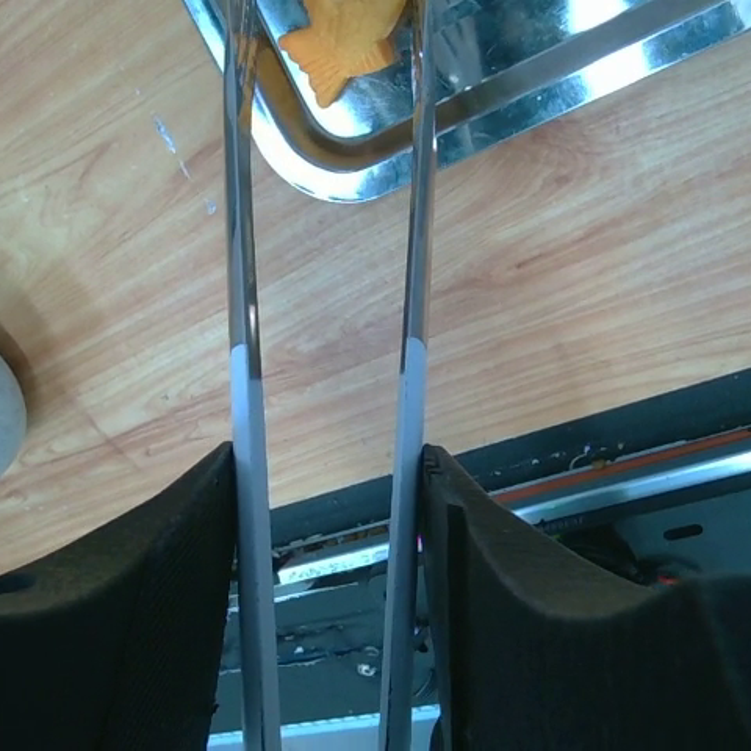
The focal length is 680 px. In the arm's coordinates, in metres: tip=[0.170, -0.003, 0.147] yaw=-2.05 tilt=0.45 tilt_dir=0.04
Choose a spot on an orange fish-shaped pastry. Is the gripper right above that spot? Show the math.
Orange fish-shaped pastry: at (340, 47)
Where the gripper would land: (428, 265)
Gap right in the image ≈ -0.032 m
Gap up in the image ≈ 0.078 m
Image right, in the arm's axes = (cos(yaw), sin(yaw)) = (cos(-2.05), sin(-2.05)) = (-0.461, -0.887)
Image up, in the arm's axes = (-sin(yaw), cos(yaw)) = (0.887, -0.461)
Move = gap right × image right + gap up × image up = -0.032 × (-0.461, -0.887) + 0.078 × (0.887, -0.461) = (0.084, -0.008) m
New position = tip + move = (0.170, -0.003) + (0.084, -0.008) = (0.254, -0.011) m
Length of the move = √(0.084² + (-0.008)²) = 0.084 m
Lined up (within 0.02 m)? 0.084 ≥ 0.02, so no
